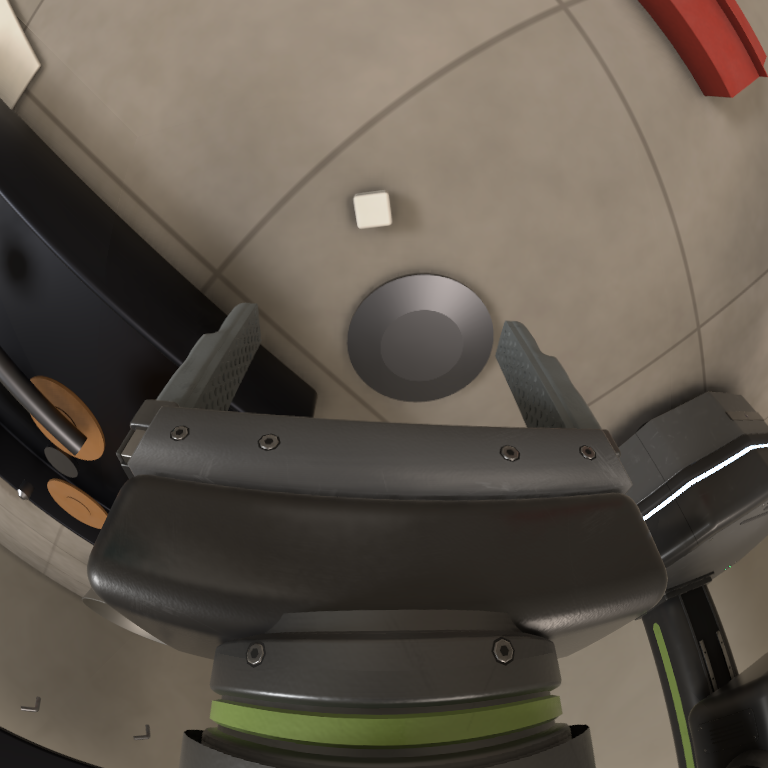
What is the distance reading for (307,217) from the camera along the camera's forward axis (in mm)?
353

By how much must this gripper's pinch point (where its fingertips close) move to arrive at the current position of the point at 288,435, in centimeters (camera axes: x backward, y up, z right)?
(8.9, -3.5, -1.9)

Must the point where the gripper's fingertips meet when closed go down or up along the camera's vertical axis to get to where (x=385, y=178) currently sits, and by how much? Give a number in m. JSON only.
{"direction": "up", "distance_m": 0.183}

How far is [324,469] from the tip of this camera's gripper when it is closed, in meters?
0.10

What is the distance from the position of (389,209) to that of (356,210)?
3.2cm

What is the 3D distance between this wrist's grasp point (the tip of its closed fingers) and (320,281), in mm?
263

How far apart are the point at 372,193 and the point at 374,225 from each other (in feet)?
0.11

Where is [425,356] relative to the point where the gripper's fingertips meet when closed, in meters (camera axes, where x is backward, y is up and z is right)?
(-0.279, 0.009, 0.052)

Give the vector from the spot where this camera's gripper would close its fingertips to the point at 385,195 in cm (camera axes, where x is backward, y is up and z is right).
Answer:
(-15.7, 15.6, 0.3)

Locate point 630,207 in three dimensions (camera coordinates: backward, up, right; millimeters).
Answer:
(-334, 212, 297)

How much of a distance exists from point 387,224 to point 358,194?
4.2 centimetres

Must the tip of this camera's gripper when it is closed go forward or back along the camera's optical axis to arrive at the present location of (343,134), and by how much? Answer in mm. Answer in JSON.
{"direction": "forward", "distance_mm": 139}

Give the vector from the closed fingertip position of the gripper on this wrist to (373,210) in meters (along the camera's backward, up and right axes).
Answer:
(-0.165, 0.144, -0.009)

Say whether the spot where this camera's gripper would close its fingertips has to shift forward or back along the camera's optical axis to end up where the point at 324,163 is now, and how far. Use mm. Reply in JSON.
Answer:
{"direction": "forward", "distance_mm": 156}

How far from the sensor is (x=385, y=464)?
0.228 feet

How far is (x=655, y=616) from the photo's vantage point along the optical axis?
47.4 cm

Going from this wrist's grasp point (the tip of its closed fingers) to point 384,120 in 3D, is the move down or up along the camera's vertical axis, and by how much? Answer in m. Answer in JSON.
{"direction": "up", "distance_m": 0.233}

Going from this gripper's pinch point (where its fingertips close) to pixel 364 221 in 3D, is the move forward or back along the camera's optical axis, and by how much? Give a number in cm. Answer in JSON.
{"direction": "forward", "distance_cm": 17.2}

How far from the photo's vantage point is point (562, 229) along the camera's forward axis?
0.36 m

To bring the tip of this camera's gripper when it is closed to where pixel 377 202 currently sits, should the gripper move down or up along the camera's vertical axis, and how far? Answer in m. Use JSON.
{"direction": "up", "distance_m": 0.150}
